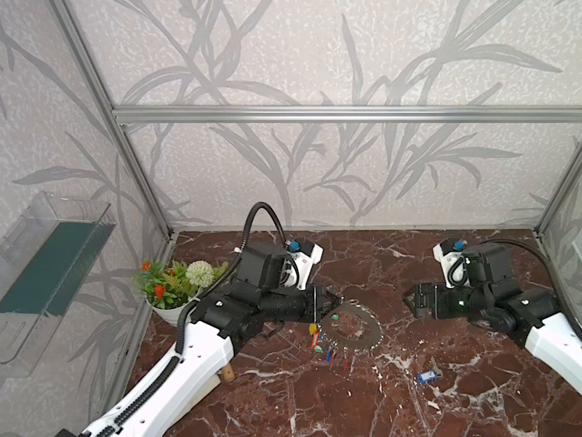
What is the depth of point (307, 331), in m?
1.008
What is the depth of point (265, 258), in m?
0.576
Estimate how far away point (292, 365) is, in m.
0.952
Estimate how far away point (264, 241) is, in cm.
122.7
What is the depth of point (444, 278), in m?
0.721
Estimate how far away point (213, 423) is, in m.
0.861
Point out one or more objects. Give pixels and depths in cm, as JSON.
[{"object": "key with blue tag", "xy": [431, 375], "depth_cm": 92.7}]
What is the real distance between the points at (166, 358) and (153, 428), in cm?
8.2
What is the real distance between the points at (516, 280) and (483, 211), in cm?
69.5
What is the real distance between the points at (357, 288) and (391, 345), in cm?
19.4
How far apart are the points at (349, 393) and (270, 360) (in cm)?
20.7
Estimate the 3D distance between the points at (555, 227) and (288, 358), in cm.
91.1
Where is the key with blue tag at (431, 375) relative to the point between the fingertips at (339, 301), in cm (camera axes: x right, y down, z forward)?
21.7, 19.0, 17.2
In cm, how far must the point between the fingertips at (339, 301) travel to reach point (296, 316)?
11.6
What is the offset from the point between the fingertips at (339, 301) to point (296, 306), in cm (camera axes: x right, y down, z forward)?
-7.2, 0.0, -9.9
